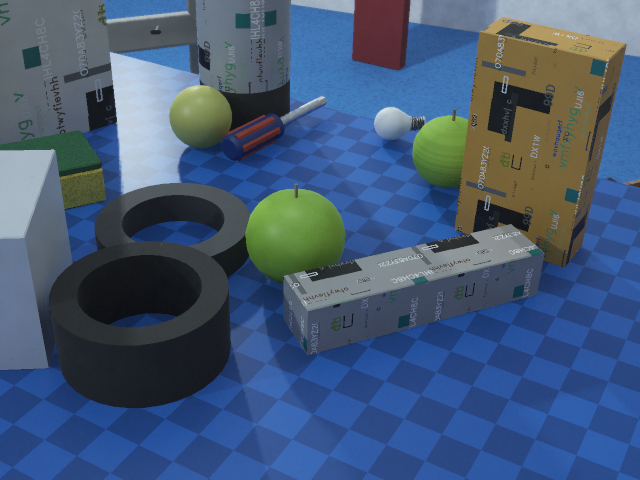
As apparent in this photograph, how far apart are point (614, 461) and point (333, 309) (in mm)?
187

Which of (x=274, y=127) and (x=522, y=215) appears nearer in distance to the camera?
(x=522, y=215)

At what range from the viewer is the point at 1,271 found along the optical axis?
0.510m

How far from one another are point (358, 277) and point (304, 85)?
2431 mm

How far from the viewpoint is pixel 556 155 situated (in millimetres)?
623

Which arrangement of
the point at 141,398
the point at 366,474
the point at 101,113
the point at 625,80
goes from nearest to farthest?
the point at 366,474 < the point at 141,398 < the point at 101,113 < the point at 625,80

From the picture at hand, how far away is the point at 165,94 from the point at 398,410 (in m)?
0.504

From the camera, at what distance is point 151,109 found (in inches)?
34.67

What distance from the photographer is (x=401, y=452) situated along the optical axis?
50.0cm

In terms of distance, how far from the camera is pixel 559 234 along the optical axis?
2.133ft

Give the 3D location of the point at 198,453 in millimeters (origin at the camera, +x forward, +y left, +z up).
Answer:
(496, 68, -120)

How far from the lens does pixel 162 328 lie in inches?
20.17

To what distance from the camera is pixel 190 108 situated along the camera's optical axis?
77.4 centimetres

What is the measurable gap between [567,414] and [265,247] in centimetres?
22.2

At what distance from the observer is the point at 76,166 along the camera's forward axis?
69.9 centimetres

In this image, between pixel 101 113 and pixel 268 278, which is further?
pixel 101 113

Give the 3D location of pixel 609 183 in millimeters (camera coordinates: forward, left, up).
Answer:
(775, -255, 50)
